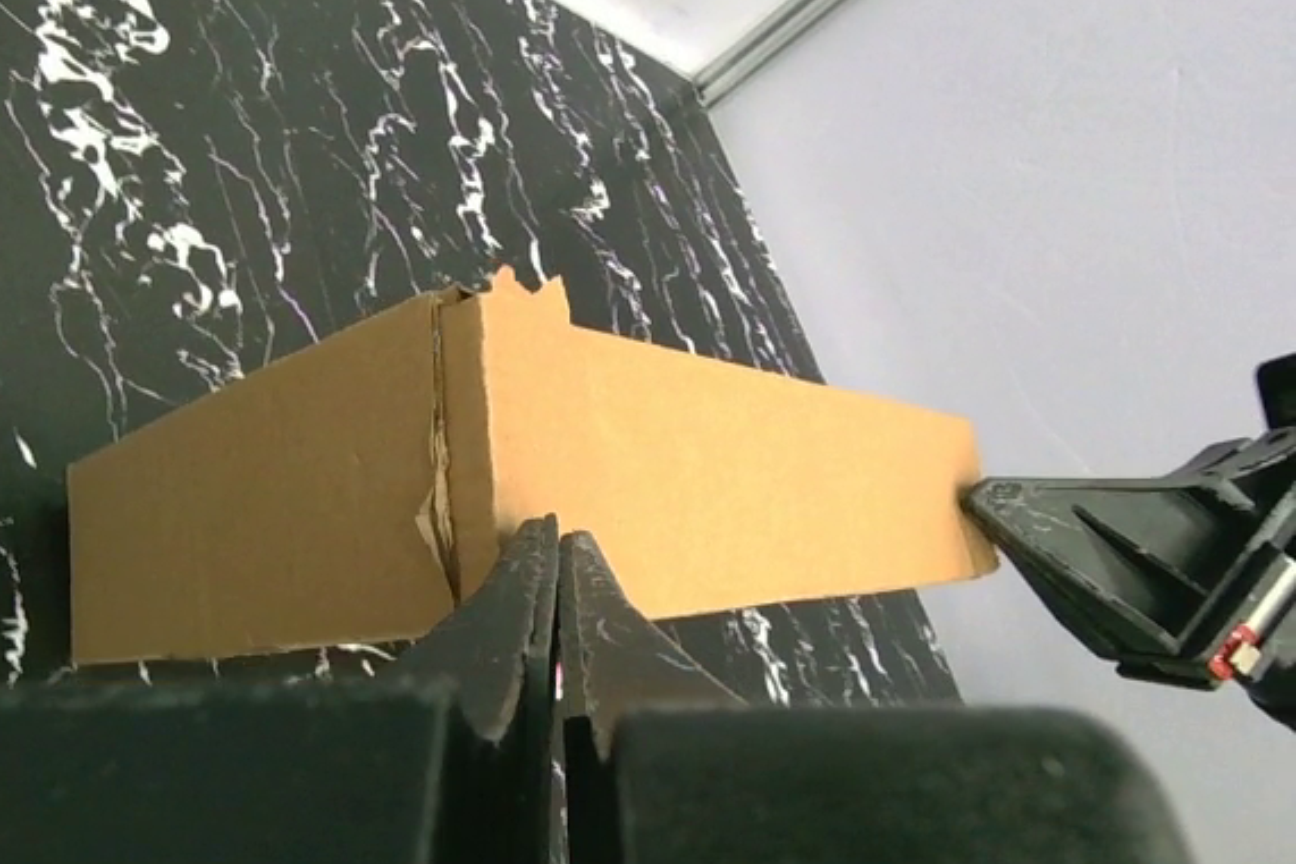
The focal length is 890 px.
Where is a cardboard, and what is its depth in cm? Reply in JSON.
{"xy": [325, 504], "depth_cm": 17.8}
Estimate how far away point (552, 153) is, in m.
0.611
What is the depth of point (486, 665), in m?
0.086
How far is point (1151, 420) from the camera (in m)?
0.684
